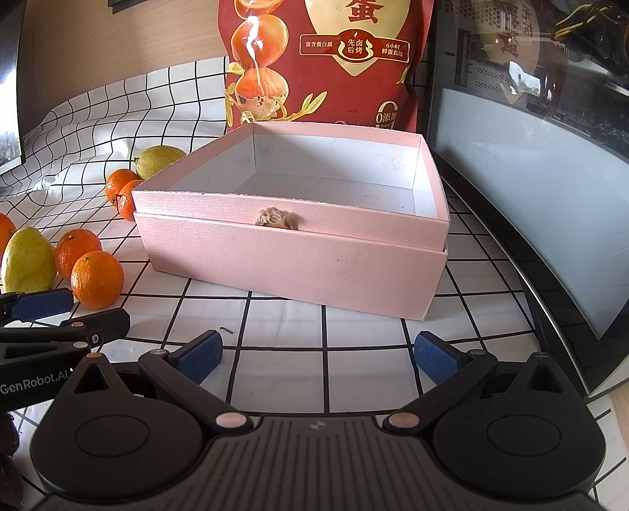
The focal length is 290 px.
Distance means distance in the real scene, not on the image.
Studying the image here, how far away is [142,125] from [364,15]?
35.1 cm

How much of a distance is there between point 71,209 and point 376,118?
1.416 ft

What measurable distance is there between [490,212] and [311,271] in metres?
0.156

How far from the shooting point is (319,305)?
0.595 feet

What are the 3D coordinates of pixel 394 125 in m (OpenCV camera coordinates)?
(0.087, -0.159, 0.302)

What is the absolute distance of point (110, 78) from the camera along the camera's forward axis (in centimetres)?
33.9

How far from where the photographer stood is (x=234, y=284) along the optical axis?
0.190 meters

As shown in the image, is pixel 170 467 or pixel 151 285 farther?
pixel 151 285

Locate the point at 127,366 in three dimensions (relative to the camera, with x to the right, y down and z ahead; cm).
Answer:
(-5.9, 3.2, 7.4)

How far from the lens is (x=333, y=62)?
10.28 inches

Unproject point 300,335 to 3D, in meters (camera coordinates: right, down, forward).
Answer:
(-0.010, 0.039, 0.164)

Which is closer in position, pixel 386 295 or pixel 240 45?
pixel 386 295

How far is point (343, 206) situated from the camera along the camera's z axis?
0.462 feet

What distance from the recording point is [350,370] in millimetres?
145

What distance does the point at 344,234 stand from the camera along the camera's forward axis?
0.485ft

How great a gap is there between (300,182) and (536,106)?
272mm

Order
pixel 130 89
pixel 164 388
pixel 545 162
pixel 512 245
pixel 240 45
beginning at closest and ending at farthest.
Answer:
pixel 164 388 → pixel 545 162 → pixel 512 245 → pixel 240 45 → pixel 130 89

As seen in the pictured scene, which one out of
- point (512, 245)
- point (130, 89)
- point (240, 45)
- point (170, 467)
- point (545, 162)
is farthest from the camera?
point (130, 89)

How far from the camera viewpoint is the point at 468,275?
0.665ft

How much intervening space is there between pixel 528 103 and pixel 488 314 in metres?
0.226

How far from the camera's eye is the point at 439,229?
0.133 m

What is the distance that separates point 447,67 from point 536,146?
0.226 m

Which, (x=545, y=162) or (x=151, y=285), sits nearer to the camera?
(x=545, y=162)
